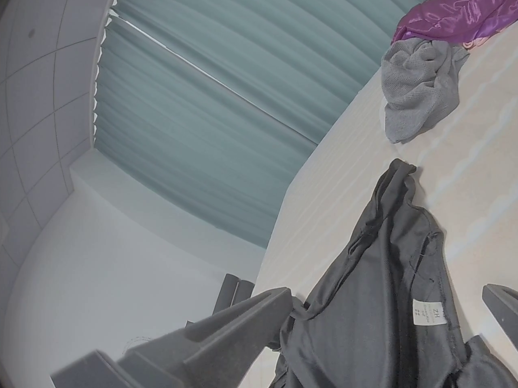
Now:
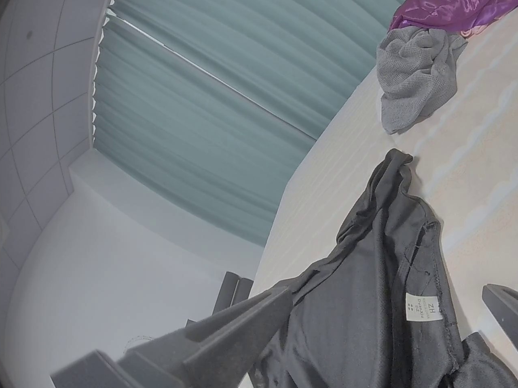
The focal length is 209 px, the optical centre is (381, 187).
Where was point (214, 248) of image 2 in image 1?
[214, 250]
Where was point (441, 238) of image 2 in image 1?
[444, 247]
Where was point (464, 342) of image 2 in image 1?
[466, 344]
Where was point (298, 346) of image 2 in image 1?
[304, 349]
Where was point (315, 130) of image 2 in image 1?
[316, 134]
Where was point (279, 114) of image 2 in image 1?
[281, 118]
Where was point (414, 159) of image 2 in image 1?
[418, 170]
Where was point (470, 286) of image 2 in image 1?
[472, 292]
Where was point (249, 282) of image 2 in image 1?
[249, 284]
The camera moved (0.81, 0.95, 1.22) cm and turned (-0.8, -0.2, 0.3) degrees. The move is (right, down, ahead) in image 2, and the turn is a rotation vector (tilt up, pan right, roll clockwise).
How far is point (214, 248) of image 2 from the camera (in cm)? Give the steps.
Same point in image 1: (214, 250)
Lens distortion: too large to triangulate
Depth by eye ≈ 189.4 cm
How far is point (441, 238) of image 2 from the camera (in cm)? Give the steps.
Same point in image 1: (444, 247)
Lens distortion: small
Corrected for the turn = (444, 247) rotated by (0.8, 0.2, -0.3) degrees = (445, 244)
Parallax in y = 244 - 238 = 6 px, too small to triangulate
Depth by eye ≈ 19.1 cm
